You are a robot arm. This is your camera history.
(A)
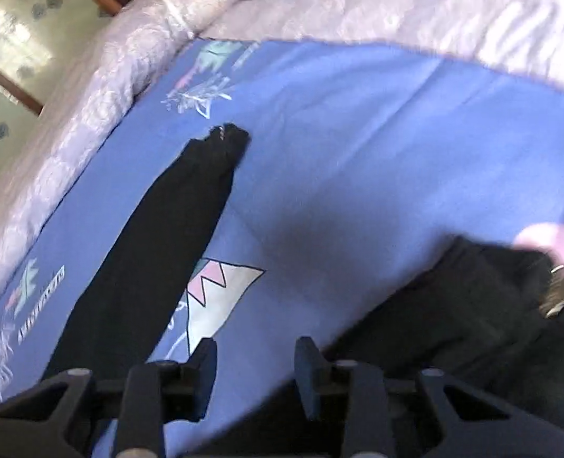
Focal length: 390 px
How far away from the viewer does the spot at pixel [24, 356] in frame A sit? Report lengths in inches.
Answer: 19.5 inches
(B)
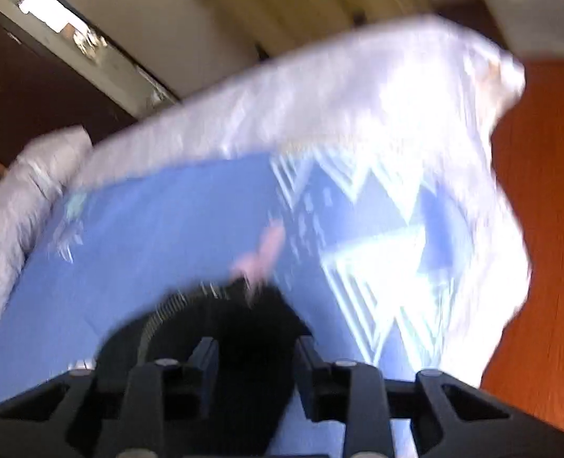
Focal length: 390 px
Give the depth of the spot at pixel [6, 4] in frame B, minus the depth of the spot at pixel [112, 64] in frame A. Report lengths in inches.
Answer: 54.3 inches
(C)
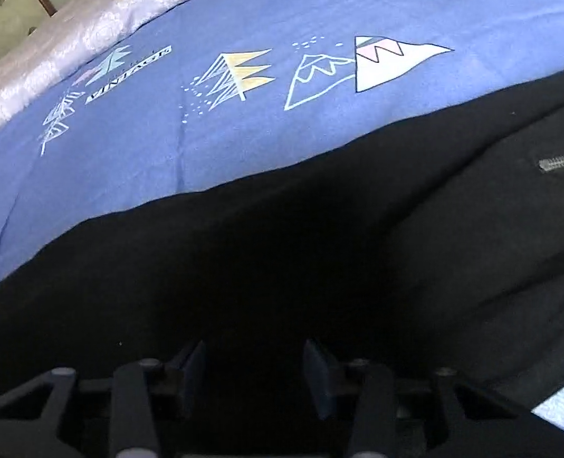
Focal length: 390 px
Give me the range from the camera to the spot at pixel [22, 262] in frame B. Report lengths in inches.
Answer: 33.1 inches
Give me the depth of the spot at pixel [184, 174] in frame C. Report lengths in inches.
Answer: 12.0 inches
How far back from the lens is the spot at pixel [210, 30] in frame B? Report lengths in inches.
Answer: 71.9 inches
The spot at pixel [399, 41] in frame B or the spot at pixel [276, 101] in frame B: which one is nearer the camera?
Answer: The spot at pixel [399, 41] in frame B
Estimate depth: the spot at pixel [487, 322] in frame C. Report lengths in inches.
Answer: 5.1 inches
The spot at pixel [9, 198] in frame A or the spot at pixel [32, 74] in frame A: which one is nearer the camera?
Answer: The spot at pixel [9, 198] in frame A
